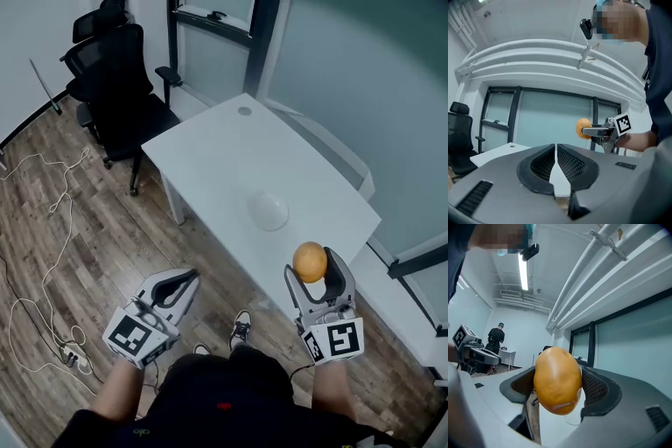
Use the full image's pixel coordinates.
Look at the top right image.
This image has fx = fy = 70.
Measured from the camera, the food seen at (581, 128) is 0.26 m away.
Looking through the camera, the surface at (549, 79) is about 1.06 m away.
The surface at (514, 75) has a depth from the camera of 1.00 m.
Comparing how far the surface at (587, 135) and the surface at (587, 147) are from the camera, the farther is the surface at (587, 147).
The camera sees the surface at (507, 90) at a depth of 1.20 m.
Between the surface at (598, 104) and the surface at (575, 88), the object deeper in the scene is the surface at (598, 104).
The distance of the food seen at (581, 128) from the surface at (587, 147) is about 1.38 m.
